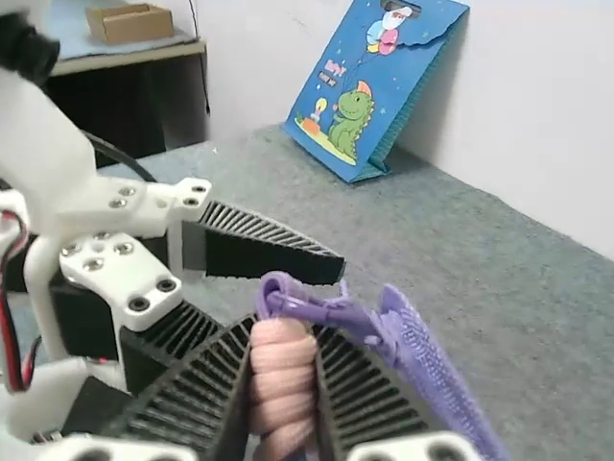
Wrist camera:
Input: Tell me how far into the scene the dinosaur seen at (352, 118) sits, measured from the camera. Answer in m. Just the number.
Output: 0.619
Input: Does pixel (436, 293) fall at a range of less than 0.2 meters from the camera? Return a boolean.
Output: false
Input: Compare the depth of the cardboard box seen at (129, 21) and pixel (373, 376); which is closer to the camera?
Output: pixel (373, 376)
